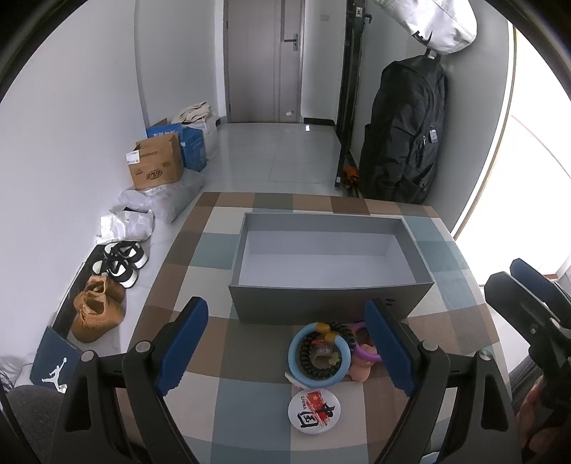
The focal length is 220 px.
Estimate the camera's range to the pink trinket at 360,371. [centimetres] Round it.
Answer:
Approximately 16 cm.
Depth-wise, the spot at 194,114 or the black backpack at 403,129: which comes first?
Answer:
Pretty sure it's the black backpack at 403,129.
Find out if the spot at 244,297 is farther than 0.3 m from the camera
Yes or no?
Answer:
no
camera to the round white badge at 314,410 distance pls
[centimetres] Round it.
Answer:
Close to 13 cm.
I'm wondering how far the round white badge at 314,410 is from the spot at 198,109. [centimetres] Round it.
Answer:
approx 151 cm
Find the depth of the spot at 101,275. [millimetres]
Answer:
The depth is 648 mm.
